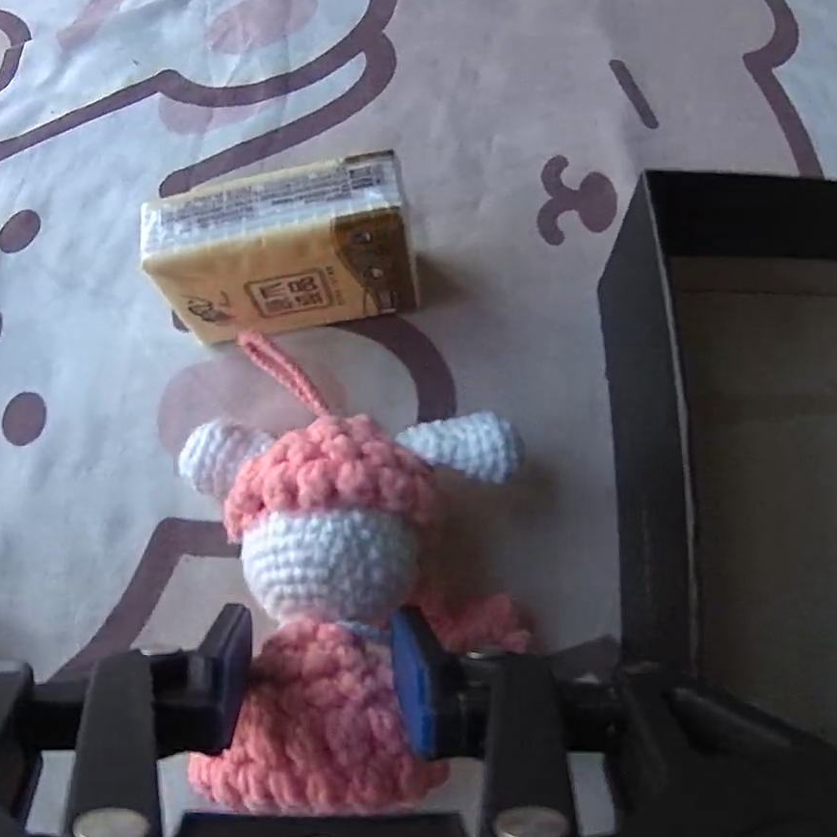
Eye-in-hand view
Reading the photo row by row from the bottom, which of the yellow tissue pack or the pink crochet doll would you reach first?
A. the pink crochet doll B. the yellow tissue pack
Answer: A
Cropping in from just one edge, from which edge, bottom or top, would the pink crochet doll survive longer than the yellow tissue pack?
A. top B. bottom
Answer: A
